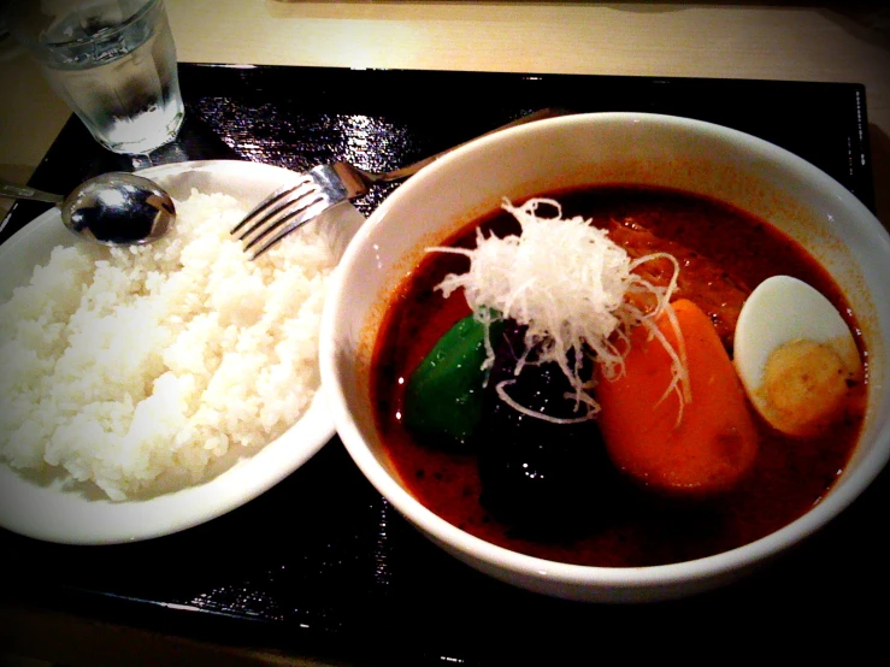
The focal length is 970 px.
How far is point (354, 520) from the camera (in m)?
0.34
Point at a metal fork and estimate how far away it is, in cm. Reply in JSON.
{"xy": [330, 193], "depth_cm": 40.5}
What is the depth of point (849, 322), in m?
0.32
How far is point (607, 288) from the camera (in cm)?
31.1
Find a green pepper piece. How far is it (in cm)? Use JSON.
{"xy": [449, 387], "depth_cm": 31.8}
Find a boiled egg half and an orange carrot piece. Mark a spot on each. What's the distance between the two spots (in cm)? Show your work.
Boiled egg half: pixel (795, 355), depth ≈ 31.7 cm
Orange carrot piece: pixel (700, 425), depth ≈ 30.7 cm
Gap in the image plane ≈ 4.0 cm
Depth gap = 31.7 - 30.7 = 1.0 cm
Straight-line distance = √(gap in the image plane² + depth gap²) = √(4.0² + 1.0²) = 4.1 cm
